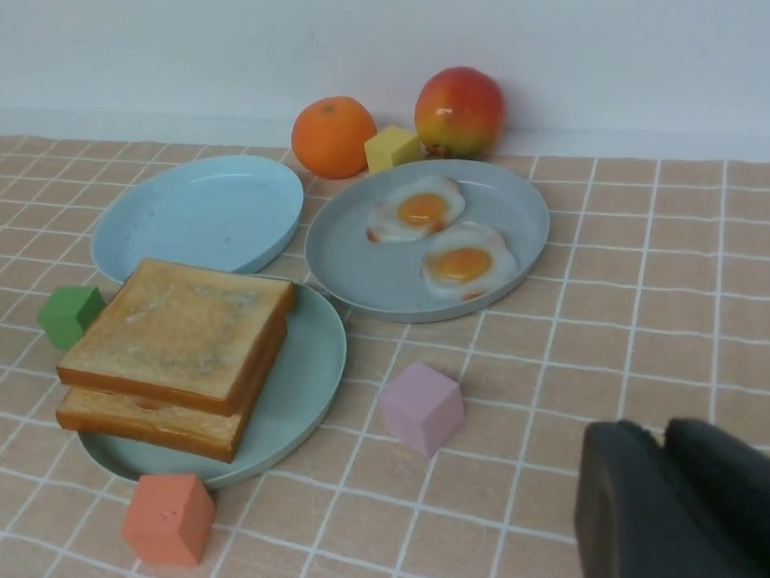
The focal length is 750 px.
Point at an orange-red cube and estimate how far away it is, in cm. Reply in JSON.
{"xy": [168, 518], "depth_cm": 40.9}
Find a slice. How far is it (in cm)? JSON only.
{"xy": [165, 350], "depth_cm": 47.8}
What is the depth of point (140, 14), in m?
0.759
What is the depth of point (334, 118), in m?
0.656
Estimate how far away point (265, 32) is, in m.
0.718
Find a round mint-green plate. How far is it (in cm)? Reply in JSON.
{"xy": [298, 393], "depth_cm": 50.0}
